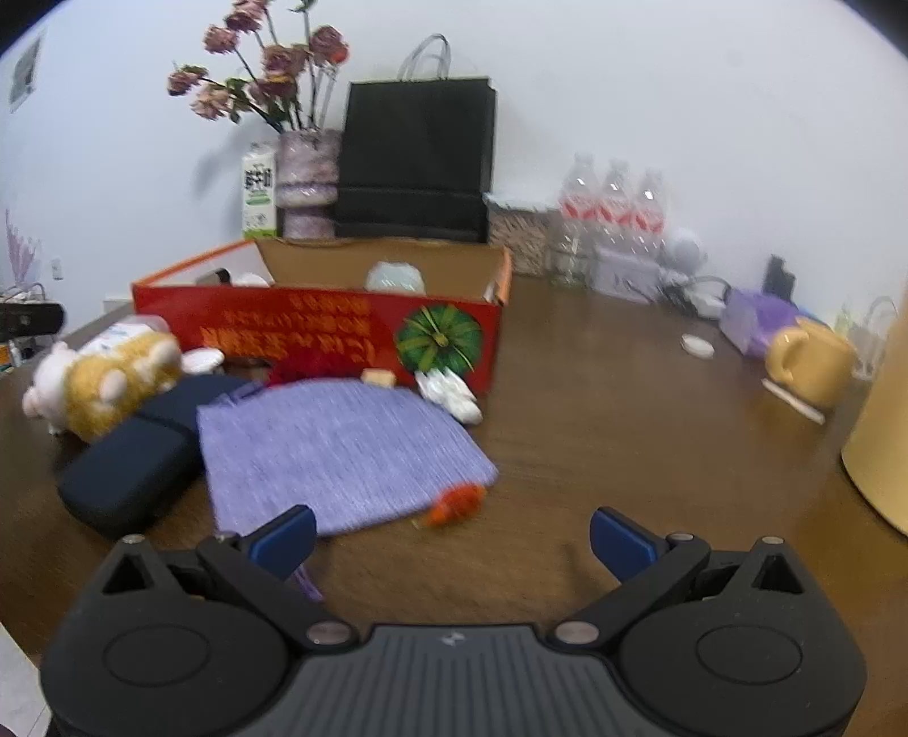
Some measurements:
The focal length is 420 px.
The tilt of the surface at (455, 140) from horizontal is 88°.
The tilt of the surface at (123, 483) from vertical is 88°.
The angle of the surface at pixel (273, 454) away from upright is 77°.
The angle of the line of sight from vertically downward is 64°.
